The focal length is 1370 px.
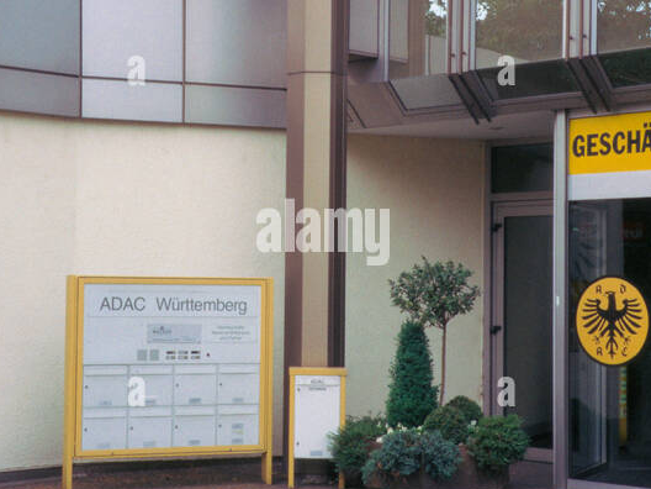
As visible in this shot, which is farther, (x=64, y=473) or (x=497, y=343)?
(x=497, y=343)

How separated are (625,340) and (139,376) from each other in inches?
181

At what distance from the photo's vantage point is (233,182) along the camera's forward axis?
14.7 meters

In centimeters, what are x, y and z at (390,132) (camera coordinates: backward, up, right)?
(-1507, 122, 71)

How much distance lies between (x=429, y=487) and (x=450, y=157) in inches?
183

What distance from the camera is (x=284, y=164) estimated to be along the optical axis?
49.1ft

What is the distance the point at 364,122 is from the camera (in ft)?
48.2

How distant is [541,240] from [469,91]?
2883mm

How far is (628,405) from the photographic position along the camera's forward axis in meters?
12.6

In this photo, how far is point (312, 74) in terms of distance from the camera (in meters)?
14.0

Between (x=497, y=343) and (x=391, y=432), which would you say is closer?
(x=391, y=432)

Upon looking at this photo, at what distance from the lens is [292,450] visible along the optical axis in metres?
13.4

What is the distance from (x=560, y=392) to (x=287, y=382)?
106 inches

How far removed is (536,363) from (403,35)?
421 centimetres

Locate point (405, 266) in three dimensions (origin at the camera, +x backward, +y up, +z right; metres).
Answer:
(-15.58, -0.25, 0.91)

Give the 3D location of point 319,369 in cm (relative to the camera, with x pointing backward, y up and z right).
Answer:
(-1346, -124, -6)

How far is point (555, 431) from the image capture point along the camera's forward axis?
13.1 meters

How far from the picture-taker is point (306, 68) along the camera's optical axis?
14059 mm

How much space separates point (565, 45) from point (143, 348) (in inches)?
193

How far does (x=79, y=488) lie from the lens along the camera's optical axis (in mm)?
13268
